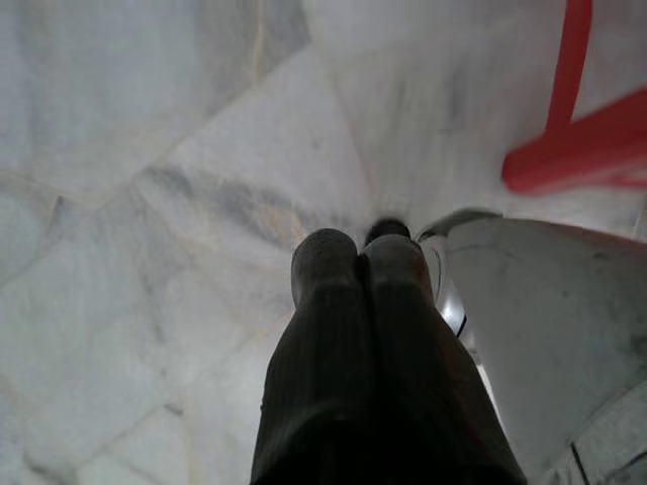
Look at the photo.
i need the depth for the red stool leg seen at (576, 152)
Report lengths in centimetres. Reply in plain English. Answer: That's 46.0cm.
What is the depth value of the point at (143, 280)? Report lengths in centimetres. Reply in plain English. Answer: Roughly 66.2cm.
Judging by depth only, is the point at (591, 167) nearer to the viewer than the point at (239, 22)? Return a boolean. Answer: true
